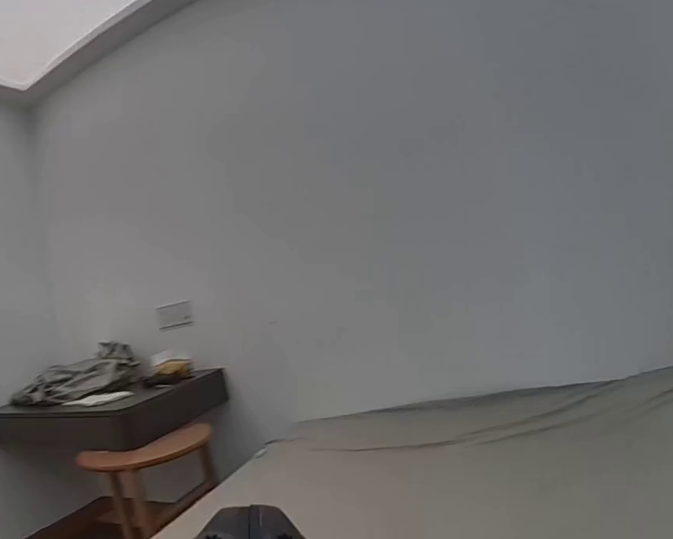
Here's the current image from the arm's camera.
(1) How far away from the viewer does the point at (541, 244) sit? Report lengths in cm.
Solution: Around 138.9 cm.
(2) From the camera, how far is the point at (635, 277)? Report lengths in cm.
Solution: Around 129.6 cm.
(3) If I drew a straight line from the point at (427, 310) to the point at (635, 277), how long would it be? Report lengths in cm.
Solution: Around 73.0 cm.
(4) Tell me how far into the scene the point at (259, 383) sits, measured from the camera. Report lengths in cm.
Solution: Around 167.4 cm.
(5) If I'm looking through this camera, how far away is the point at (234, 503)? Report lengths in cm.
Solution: Around 96.6 cm.
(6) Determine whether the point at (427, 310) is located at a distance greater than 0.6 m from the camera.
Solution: Yes.
